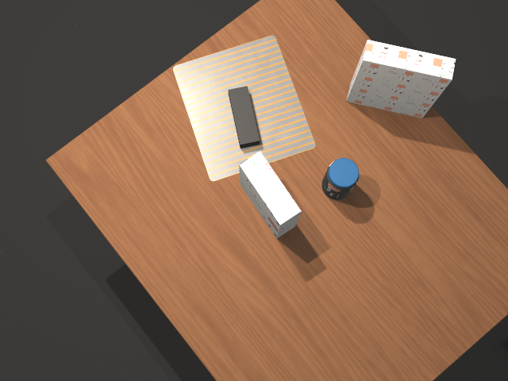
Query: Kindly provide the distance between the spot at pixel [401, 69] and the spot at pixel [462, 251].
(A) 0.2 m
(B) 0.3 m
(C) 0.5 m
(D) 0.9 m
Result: C
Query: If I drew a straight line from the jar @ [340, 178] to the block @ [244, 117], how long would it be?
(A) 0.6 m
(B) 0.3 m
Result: B
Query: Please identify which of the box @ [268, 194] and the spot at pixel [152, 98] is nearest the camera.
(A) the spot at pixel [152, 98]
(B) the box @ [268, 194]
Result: B
